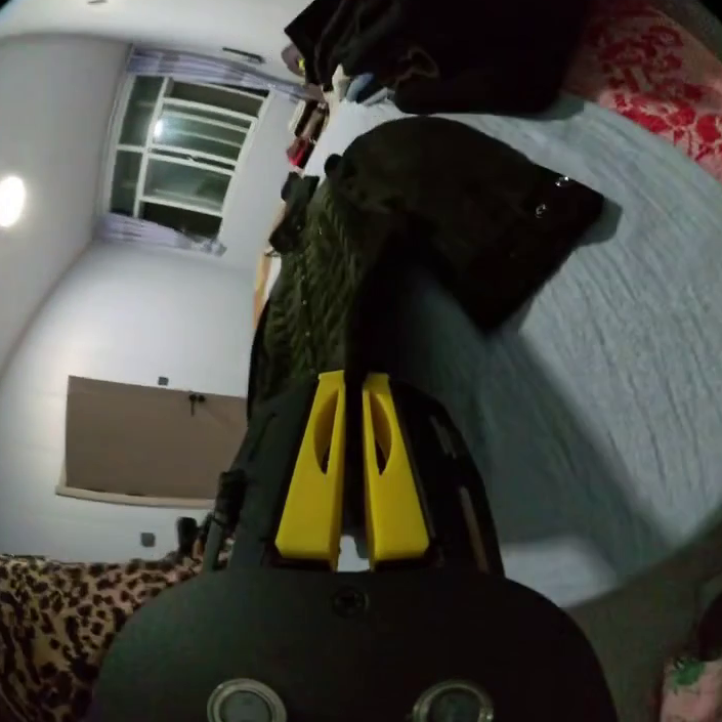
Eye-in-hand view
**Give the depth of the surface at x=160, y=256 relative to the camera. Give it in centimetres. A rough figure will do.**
329 centimetres.

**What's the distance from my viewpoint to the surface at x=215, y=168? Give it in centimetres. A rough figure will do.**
284 centimetres.

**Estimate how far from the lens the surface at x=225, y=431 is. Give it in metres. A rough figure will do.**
2.11 metres.

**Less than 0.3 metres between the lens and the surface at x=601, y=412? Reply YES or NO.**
YES.

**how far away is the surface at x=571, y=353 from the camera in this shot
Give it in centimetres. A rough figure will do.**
16 centimetres.

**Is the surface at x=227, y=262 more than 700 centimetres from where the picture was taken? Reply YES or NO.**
NO.

